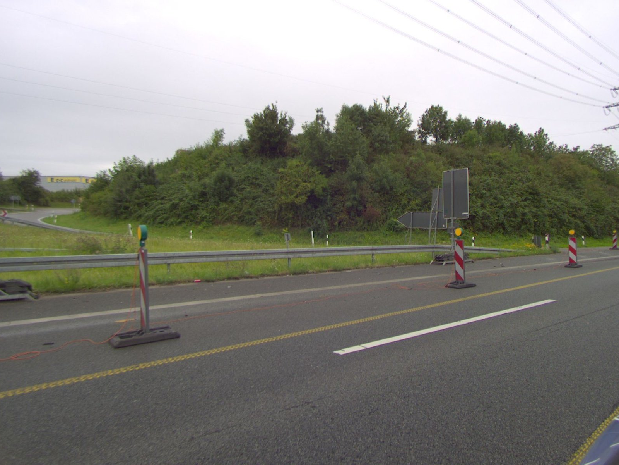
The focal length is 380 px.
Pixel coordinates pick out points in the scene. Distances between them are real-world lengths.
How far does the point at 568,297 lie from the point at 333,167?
37.0m

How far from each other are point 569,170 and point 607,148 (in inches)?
997

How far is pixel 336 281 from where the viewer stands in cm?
1029

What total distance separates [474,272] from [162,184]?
4135 cm

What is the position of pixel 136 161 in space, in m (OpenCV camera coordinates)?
(-24.08, -9.52, 53.92)

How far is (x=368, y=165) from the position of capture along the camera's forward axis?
141ft

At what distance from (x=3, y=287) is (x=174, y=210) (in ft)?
110

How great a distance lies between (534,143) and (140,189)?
64.7 metres

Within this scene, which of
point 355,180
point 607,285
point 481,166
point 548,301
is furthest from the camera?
point 481,166

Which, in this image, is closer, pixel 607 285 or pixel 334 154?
pixel 607 285

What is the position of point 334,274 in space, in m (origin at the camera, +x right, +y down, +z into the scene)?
(0.78, 1.25, 11.97)

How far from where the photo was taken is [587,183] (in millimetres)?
52133

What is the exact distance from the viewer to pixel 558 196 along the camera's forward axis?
44503 mm

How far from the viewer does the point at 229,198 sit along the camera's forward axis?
3909 centimetres

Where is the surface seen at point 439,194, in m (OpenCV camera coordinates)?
(7.62, -2.12, 22.33)

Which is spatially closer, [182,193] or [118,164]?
[182,193]

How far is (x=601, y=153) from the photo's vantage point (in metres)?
69.4

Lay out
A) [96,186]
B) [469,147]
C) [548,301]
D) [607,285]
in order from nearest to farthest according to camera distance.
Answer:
[548,301] < [607,285] < [469,147] < [96,186]

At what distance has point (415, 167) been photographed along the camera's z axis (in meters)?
37.4

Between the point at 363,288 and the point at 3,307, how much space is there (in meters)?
7.23

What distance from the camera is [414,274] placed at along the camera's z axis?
12.0 meters

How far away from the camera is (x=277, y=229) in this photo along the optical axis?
119ft

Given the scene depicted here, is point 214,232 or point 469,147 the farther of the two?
point 469,147
